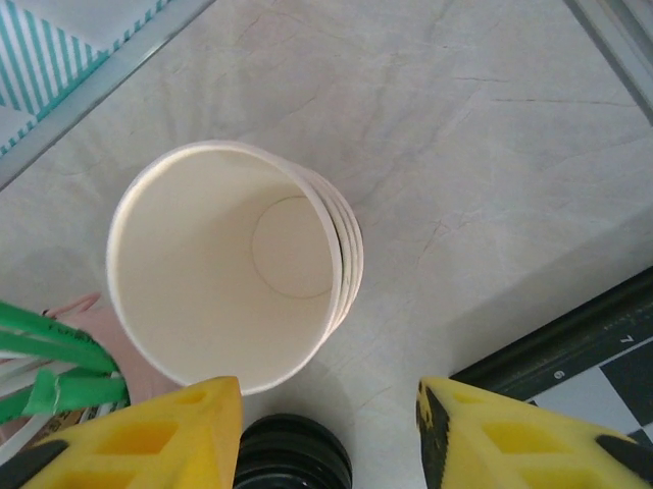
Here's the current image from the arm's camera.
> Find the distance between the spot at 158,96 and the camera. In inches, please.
Depth: 12.5 inches.
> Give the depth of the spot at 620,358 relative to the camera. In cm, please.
That's 22.0 centimetres.
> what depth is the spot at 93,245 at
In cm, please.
The depth is 34.0 centimetres.
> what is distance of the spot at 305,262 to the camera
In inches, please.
About 10.7 inches from the camera.
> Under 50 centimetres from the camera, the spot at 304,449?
yes
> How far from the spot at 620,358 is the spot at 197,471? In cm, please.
~24.3 centimetres
